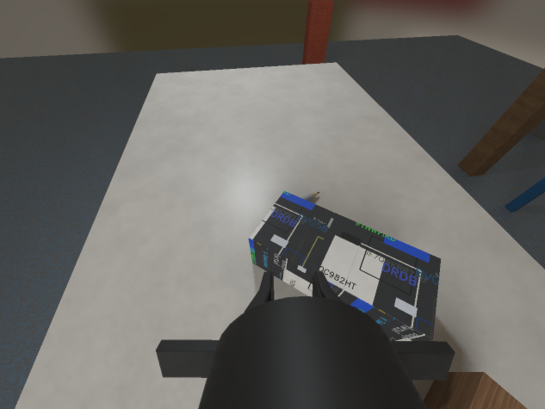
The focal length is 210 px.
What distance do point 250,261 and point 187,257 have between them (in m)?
0.091

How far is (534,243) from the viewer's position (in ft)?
4.363

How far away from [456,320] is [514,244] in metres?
0.176

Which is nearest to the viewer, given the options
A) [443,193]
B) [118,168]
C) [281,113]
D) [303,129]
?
[443,193]

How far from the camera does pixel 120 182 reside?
0.395 meters

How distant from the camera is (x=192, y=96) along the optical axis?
615 millimetres

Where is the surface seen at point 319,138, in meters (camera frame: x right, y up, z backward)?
(0.109, 0.153, -0.487)

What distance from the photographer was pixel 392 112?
91.82 inches

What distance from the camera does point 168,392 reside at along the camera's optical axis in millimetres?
213

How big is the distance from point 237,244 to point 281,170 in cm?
17.7

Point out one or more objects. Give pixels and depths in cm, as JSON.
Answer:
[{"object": "box", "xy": [350, 265], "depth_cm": 22.2}]

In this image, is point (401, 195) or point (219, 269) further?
point (401, 195)

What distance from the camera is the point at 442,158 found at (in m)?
1.846

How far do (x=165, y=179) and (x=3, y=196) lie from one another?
211.3 cm

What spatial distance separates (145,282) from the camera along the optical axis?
280 millimetres

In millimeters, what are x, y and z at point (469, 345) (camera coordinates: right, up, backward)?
(222, -159, -239)

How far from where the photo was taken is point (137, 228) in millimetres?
333

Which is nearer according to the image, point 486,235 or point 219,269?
point 219,269
